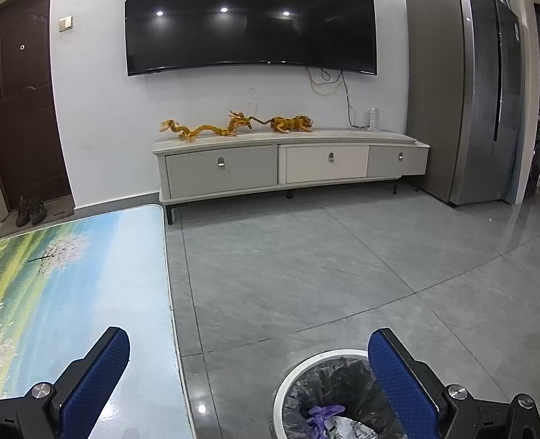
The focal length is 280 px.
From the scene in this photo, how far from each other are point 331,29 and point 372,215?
1198 mm

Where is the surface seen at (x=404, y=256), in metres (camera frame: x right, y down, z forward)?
(0.624, 0.157, 1.212)

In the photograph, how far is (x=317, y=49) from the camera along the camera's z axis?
1.532m

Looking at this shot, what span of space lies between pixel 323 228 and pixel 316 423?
1106 mm

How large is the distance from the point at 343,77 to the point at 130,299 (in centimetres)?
191.4

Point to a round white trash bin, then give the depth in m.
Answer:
[339, 414], 0.419 m

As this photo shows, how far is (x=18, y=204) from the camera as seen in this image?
182.3cm

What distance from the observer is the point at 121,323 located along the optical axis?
25.6cm

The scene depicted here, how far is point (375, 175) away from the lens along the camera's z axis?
178.4cm

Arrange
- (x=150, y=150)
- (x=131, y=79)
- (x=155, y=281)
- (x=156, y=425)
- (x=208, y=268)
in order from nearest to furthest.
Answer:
1. (x=156, y=425)
2. (x=155, y=281)
3. (x=208, y=268)
4. (x=131, y=79)
5. (x=150, y=150)

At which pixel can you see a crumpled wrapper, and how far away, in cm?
(351,435), 36.9 cm

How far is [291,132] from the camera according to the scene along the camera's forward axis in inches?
63.21

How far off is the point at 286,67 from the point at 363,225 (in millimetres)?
1054

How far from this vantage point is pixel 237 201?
5.616 feet

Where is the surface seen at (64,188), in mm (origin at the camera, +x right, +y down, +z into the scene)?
(-1723, -312, 1953)

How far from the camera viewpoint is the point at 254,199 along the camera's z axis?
1.744 m

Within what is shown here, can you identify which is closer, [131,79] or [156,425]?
[156,425]

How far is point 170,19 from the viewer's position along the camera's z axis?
119.5 cm

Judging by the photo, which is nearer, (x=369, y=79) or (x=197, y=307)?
(x=197, y=307)
